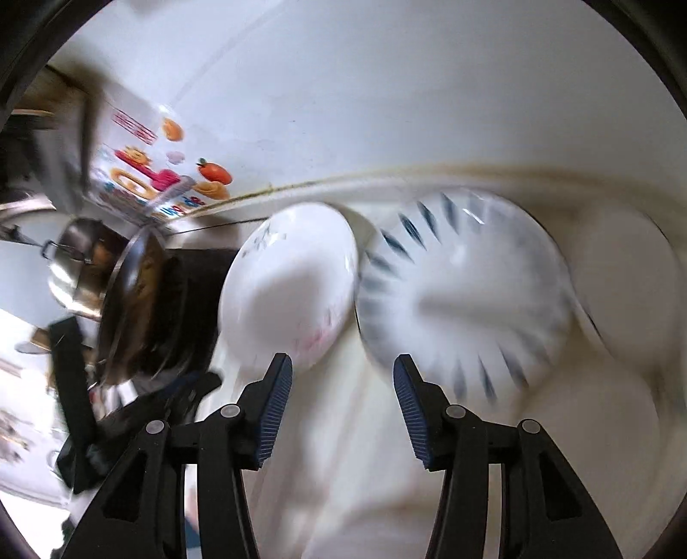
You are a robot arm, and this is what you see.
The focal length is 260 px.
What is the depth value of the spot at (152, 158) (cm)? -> 31 cm
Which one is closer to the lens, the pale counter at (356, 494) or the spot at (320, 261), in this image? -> The pale counter at (356, 494)
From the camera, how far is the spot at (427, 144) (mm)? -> 198 mm
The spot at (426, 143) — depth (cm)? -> 20 cm
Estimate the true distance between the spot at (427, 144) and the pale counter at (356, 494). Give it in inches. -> 13 in
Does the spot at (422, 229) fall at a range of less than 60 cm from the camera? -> Yes
